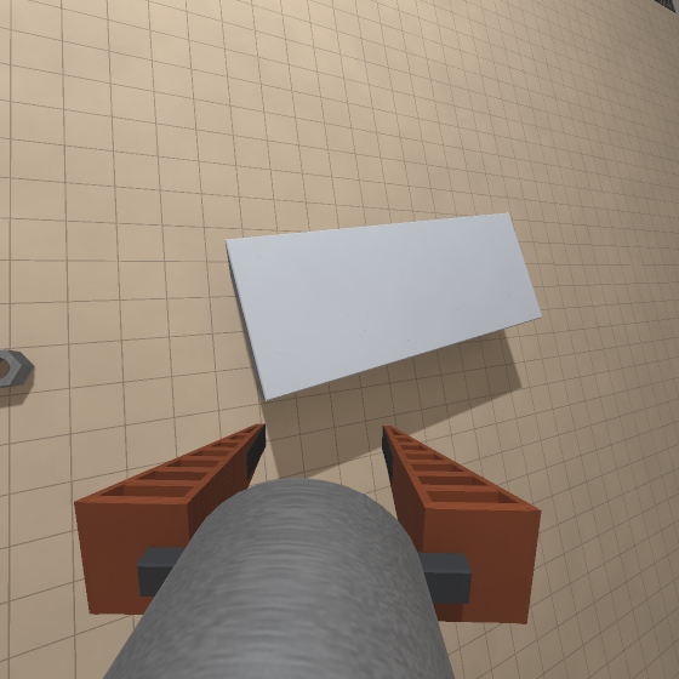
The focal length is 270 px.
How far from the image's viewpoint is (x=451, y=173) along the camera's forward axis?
0.956 feet

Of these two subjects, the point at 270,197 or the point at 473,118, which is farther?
the point at 473,118

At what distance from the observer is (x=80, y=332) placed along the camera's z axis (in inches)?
6.65

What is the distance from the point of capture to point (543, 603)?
9.78 inches

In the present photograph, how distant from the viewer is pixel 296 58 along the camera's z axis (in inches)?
9.83

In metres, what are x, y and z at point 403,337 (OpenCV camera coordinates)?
(0.042, -0.001, 0.180)

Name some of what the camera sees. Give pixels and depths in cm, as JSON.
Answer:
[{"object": "nut", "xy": [17, 369], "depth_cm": 14.9}, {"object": "box", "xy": [374, 295], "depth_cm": 17.7}]

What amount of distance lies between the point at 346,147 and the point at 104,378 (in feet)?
0.87

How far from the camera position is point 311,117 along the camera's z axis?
24.6 centimetres

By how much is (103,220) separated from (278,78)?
19.1 centimetres

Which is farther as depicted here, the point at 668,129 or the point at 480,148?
the point at 668,129

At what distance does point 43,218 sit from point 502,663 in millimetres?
473

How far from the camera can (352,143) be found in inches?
10.07

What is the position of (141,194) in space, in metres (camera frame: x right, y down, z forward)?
(-0.139, -0.101, 0.191)

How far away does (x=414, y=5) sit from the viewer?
0.31 meters

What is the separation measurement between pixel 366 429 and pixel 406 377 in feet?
0.19

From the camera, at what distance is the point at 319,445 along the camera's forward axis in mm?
205

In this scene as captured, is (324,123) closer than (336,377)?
No
